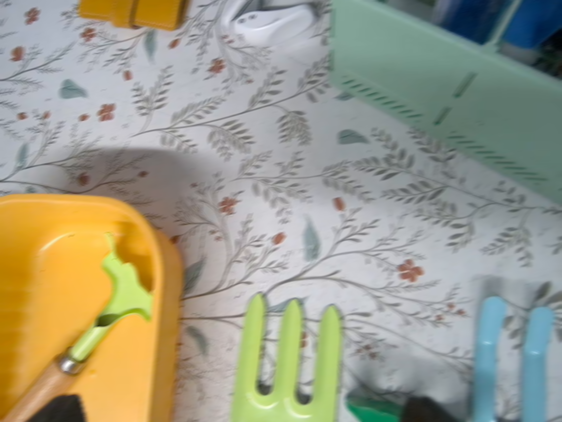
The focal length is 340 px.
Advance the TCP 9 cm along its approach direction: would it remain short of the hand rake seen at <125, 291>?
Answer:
Yes.
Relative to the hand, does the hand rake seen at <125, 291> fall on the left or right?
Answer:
left
